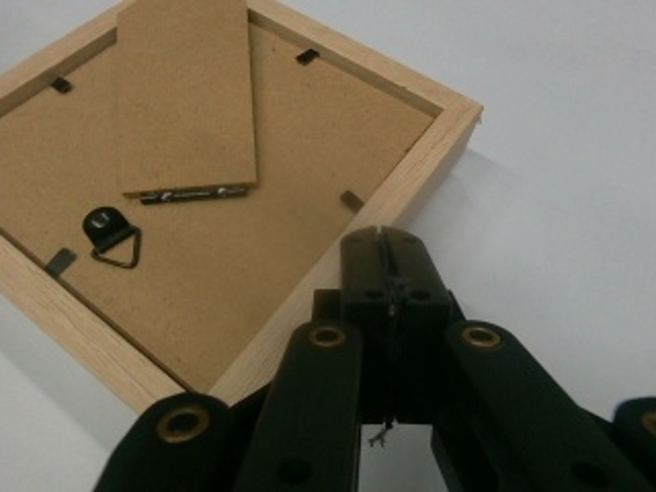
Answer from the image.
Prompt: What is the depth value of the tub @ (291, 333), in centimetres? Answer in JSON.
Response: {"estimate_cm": null}

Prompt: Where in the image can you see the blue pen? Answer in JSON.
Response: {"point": null}

